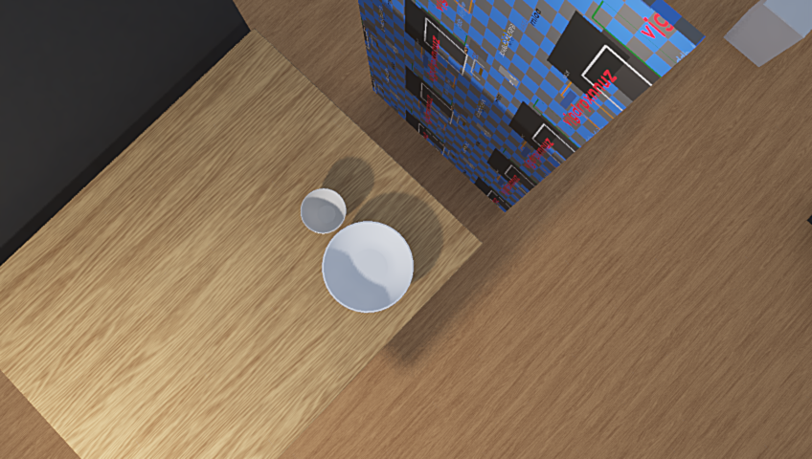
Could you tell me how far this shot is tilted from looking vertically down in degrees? 7
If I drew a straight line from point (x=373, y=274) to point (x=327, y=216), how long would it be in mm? 166
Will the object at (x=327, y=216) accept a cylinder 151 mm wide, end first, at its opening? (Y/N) N.
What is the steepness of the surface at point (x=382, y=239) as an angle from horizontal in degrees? 36
